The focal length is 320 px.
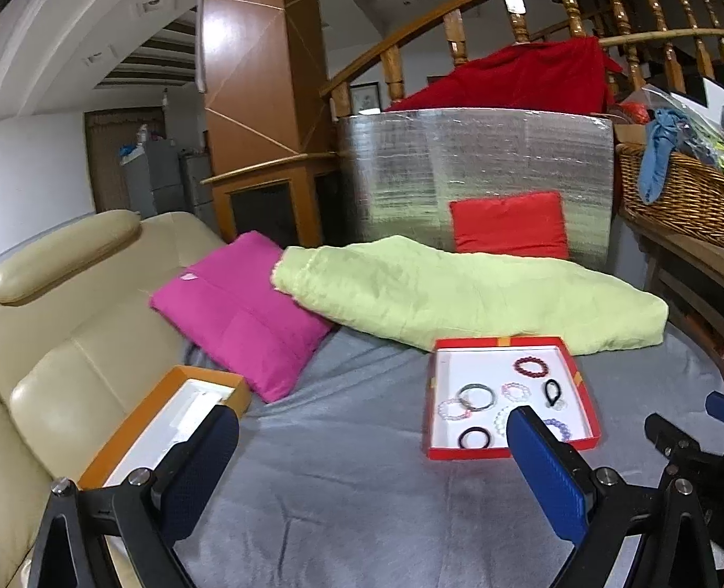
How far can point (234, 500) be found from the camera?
0.377 meters

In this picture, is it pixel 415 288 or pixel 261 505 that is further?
pixel 415 288

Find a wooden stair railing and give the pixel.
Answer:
(456, 34)

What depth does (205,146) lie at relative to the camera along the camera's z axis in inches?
175.53

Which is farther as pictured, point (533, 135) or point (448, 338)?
point (533, 135)

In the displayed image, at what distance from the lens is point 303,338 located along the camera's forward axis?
67.4 centimetres

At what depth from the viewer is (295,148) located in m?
0.967

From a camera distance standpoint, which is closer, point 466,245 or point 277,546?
point 277,546

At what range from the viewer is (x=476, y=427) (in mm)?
445

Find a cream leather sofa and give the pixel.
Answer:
(30, 350)

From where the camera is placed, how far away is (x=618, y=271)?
3.262 ft

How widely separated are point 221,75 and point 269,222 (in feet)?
2.053

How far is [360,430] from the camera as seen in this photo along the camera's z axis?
48.4 cm

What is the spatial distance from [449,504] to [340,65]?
4.837m

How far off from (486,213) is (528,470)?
1068 millimetres

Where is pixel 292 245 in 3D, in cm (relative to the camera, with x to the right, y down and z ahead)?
(-24.9, -17.5, 112.1)

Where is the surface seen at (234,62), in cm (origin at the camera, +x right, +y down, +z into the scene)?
(-46.3, -84.9, 87.6)

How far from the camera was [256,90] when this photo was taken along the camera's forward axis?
2.978 feet

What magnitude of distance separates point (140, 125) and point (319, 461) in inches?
210.53
